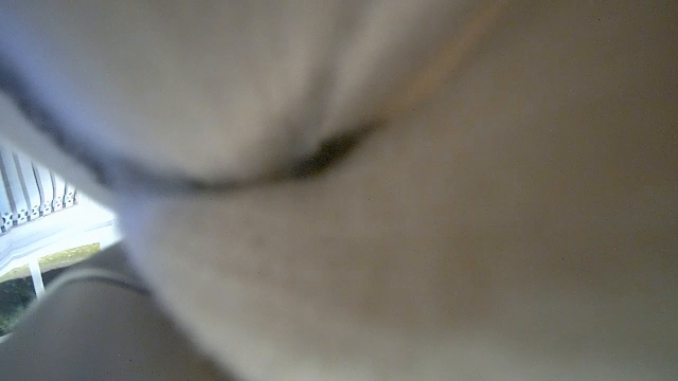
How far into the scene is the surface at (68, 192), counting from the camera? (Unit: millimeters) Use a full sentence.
In this image, the depth of the surface at (68, 192) is roughly 366 millimeters.
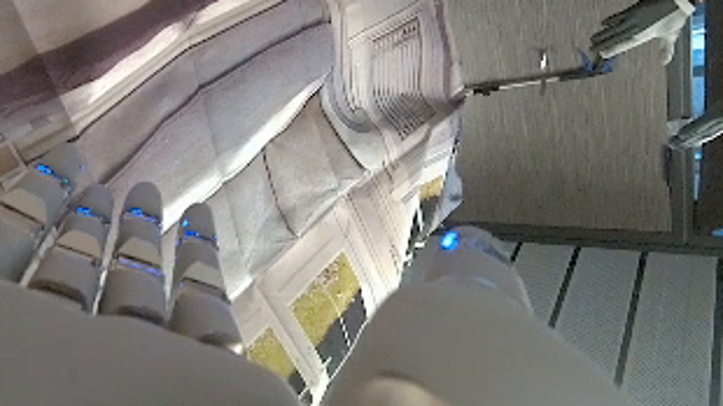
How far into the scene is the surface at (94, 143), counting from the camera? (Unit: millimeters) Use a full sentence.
In this image, the depth of the surface at (94, 143) is roughly 412 millimeters.
